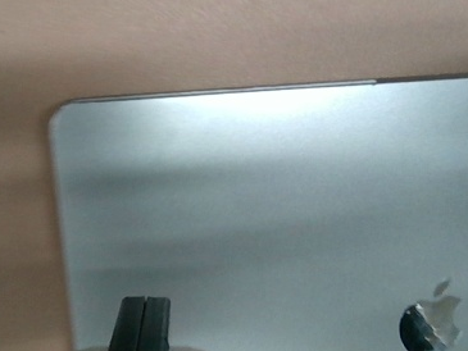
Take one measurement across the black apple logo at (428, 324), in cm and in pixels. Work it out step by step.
Physical size ≈ 2.9 cm
Endpoints: (401, 342), (455, 309)
Apparent size = sqrt((455 - 401)^2 + (342 - 309)^2) = 63 px
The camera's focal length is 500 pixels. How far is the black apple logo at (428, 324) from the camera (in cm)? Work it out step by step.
Distance from the camera = focal length * physical size / apparent size = 500 * 2.9 / 63 = 23.0 cm
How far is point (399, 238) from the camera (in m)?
0.212
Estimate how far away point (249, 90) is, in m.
0.189
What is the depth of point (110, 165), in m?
0.184
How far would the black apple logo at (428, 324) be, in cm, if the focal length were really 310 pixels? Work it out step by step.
Distance from the camera = focal length * physical size / apparent size = 310 * 2.9 / 63 = 14.3 cm
